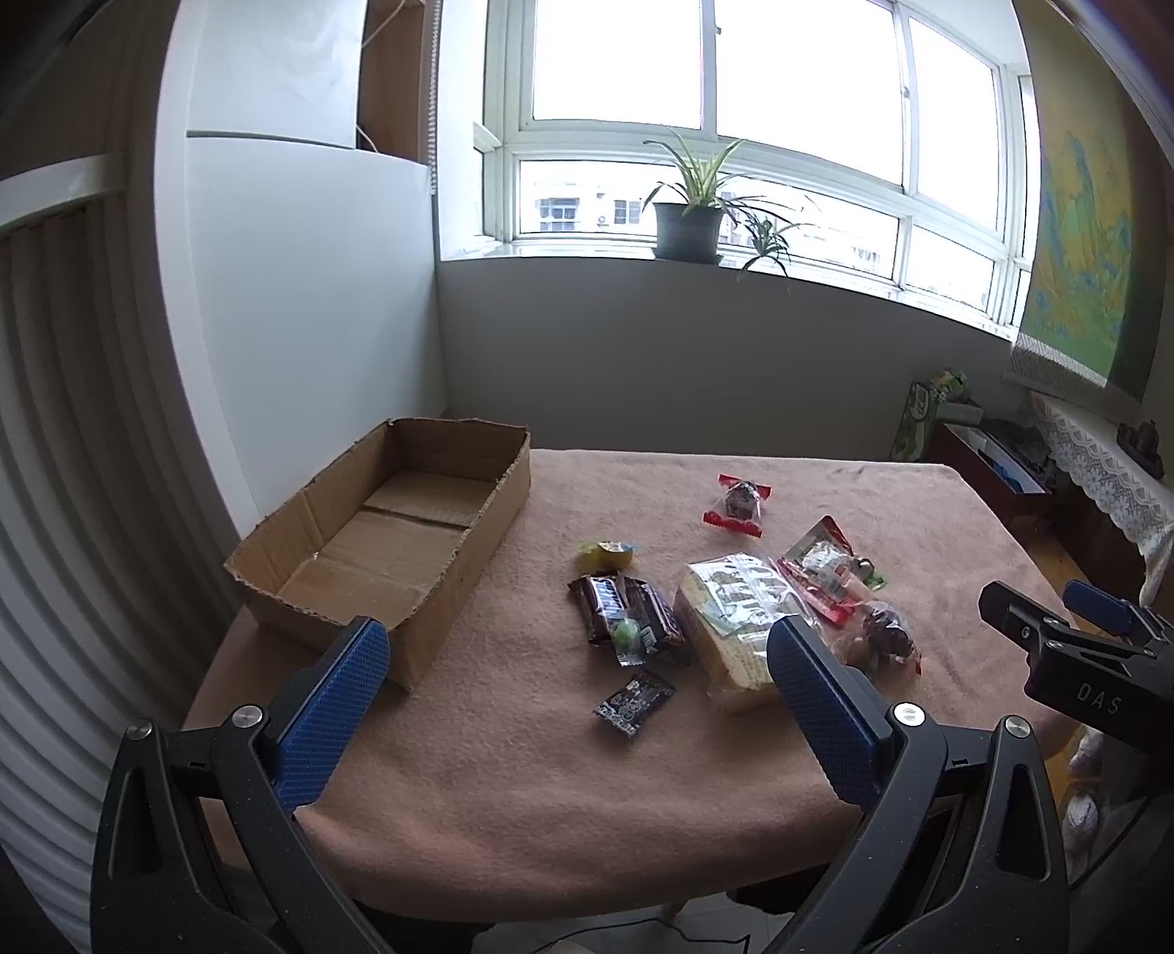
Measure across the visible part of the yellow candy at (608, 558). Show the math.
True span ≈ 4.9 cm
Endpoints: (574, 558), (632, 558)
Span in pixels = 632 - 574 = 58 px
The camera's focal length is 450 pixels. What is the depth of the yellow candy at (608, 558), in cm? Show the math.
Distance = focal length × true span / span in pixels = 450 × 4.9 / 58 = 38.0 cm
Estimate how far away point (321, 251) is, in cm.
40.2
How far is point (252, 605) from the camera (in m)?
0.258
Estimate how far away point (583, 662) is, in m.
0.281
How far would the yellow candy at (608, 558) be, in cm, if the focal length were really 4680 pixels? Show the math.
Distance = focal length × true span / span in pixels = 4680 × 4.9 / 58 = 395.4 cm
